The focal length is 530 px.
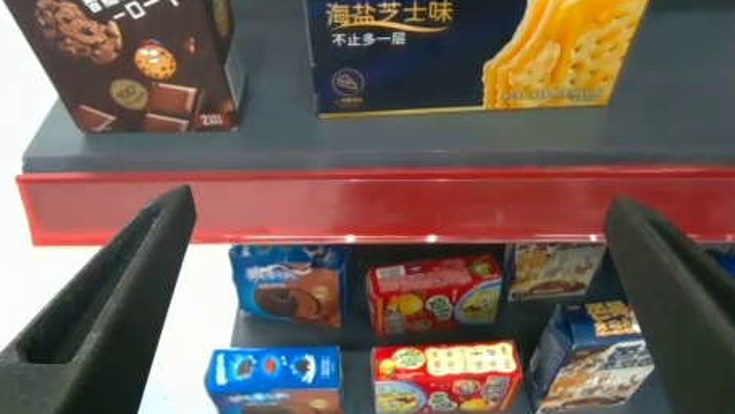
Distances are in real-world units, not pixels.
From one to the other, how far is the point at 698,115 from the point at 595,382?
1.026 feet

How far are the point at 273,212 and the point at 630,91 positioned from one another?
0.652ft

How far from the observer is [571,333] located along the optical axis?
0.463 meters

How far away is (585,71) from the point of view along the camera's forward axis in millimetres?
260

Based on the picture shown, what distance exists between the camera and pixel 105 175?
262mm

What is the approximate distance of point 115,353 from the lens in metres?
0.085

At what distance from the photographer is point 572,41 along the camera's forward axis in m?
0.247

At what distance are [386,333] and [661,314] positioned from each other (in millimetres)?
521

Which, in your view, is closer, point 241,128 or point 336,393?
point 241,128

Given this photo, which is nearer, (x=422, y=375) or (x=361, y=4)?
(x=361, y=4)

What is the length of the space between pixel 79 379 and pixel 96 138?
0.755 feet

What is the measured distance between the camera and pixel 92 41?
239 millimetres

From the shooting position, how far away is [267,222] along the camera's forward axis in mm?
269

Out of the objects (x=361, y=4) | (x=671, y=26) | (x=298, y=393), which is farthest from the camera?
(x=298, y=393)

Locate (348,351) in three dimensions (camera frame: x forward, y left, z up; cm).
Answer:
(59.4, 2.2, -16.5)

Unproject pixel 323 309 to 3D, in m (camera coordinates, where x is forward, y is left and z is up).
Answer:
(0.607, 0.051, -0.119)

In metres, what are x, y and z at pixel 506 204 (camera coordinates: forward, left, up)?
(0.264, -0.069, 0.001)

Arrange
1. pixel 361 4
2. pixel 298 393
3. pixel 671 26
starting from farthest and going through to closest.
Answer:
pixel 298 393 → pixel 671 26 → pixel 361 4

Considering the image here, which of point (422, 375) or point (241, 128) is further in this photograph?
point (422, 375)

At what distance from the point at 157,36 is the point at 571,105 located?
203 millimetres

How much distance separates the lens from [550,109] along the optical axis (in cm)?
27.5

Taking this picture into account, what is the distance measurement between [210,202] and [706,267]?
218 millimetres

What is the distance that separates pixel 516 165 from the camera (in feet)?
0.856
